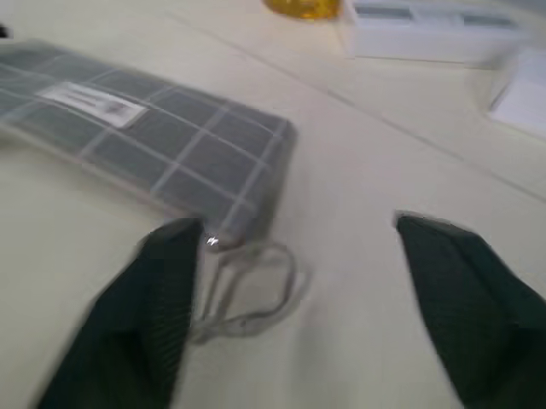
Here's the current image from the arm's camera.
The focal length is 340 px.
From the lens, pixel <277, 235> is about 19 cm away.
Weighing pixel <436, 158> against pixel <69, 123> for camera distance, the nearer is pixel <69, 123>.
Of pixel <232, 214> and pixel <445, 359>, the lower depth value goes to pixel <445, 359>.
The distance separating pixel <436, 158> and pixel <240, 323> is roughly 20 cm.
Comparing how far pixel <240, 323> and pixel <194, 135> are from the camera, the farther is pixel <194, 135>.
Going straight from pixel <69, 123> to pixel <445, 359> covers 20 cm.
